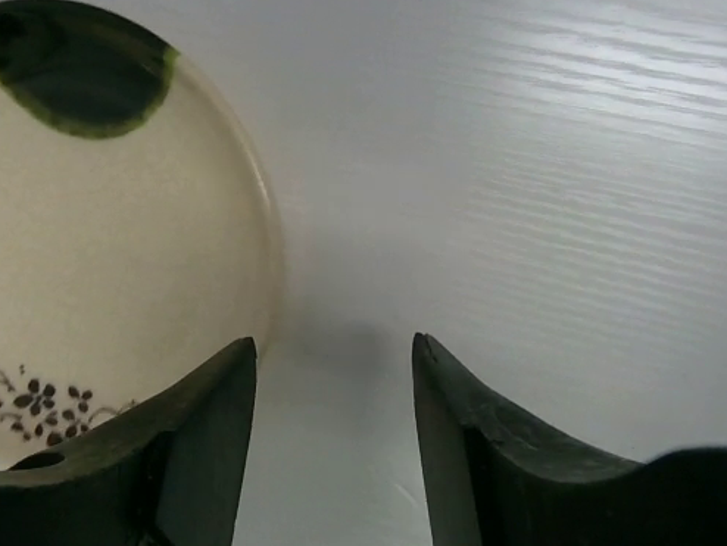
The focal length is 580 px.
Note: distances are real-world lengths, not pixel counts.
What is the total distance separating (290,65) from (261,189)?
0.037m

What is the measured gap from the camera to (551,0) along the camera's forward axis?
0.514 feet

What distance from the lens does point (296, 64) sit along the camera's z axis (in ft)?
0.554

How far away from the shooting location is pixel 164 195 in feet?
0.586

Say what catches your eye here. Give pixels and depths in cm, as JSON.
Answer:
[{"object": "cream plate", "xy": [58, 214], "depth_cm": 18.5}]

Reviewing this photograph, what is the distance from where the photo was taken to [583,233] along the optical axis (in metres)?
0.163

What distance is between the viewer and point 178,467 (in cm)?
8.4

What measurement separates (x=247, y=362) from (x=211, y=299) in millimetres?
51

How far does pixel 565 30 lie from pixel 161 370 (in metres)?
0.156

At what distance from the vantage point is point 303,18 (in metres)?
0.167

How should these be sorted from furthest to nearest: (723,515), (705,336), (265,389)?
(265,389)
(705,336)
(723,515)

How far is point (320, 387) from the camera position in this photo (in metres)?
0.180

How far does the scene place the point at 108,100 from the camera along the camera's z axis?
17.5cm

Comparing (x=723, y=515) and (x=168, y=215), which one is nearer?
(x=723, y=515)

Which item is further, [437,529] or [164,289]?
[164,289]

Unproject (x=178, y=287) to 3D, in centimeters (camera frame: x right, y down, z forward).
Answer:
(-5.8, 0.5, 18.1)

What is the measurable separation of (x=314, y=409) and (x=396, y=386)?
0.089ft

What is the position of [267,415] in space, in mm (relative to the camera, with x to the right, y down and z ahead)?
(-31, 45, 184)
